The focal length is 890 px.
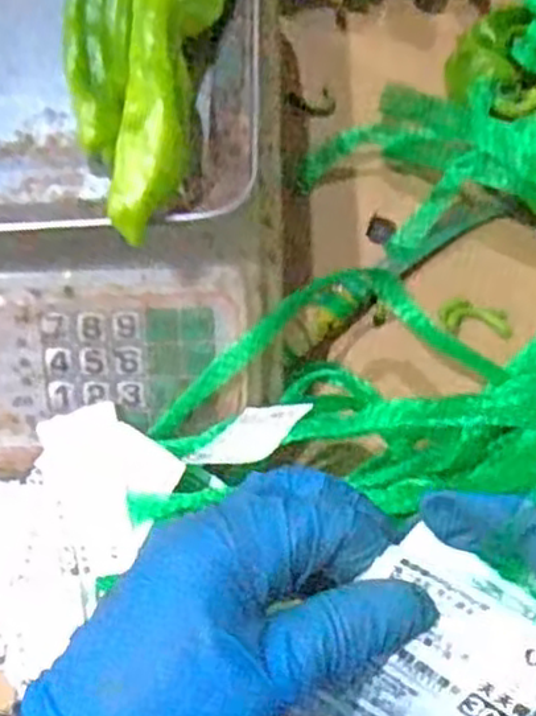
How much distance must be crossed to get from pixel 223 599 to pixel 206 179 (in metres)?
0.23

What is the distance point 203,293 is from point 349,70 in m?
0.24

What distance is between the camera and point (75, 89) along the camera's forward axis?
41.6cm

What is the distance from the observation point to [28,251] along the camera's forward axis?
1.400ft

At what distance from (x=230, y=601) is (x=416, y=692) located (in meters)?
0.07

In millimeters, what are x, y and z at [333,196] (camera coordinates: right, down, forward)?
(38, -95, 548)

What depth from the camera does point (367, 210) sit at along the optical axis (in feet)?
1.79

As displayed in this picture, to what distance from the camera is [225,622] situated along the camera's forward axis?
236 mm

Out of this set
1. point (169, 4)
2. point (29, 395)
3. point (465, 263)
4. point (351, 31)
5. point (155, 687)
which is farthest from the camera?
point (351, 31)

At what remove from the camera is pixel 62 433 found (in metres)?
0.44

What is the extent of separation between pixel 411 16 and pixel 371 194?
0.14 m

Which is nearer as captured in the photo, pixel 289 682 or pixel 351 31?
pixel 289 682

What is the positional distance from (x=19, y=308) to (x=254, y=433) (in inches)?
5.07

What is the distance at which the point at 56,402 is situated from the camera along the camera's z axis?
1.439 feet

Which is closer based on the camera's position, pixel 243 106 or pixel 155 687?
pixel 155 687

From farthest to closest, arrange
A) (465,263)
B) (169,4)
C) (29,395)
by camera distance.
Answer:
(465,263)
(29,395)
(169,4)

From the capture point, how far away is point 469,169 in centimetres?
50.8

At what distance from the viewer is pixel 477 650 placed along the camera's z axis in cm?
25.5

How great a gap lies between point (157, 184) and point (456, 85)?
0.25 metres

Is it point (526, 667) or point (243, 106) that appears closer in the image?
point (526, 667)

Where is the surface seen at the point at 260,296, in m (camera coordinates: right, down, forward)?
(-0.004, -0.028, 0.430)

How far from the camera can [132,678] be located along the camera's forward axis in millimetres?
234

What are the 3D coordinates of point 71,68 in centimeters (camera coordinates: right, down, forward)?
(-9.0, -13.1, 42.1)
